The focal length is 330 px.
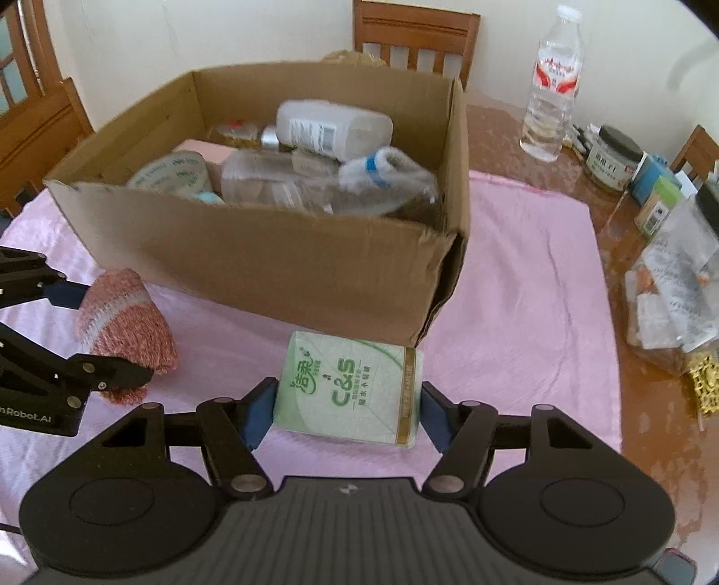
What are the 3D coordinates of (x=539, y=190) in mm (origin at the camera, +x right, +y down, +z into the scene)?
(209, -130, 305)

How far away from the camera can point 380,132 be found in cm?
24.4

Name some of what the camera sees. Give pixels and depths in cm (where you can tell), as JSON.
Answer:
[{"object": "dark-lidded jar", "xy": [613, 155], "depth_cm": 29.0}, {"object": "water bottle", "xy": [552, 85]}, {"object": "green-and-white tissue pack", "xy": [351, 389], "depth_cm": 12.2}]

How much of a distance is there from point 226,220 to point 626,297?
0.322 m

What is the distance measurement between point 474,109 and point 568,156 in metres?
0.167

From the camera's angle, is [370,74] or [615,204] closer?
[370,74]

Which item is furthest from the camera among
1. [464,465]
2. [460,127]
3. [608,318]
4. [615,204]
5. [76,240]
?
[615,204]

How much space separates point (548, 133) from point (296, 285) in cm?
38.3

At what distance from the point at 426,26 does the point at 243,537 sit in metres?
1.125

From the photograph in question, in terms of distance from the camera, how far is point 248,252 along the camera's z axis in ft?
0.505

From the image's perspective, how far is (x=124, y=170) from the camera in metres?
0.239

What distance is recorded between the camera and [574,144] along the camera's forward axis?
0.383 meters

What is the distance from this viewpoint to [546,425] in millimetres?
74

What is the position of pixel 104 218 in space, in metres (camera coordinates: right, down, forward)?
(-0.154, -0.058, 0.165)

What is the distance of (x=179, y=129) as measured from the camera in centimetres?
29.1

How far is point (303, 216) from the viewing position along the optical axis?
0.411 ft

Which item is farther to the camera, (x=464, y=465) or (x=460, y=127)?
(x=460, y=127)

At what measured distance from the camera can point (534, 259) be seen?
25.1 cm
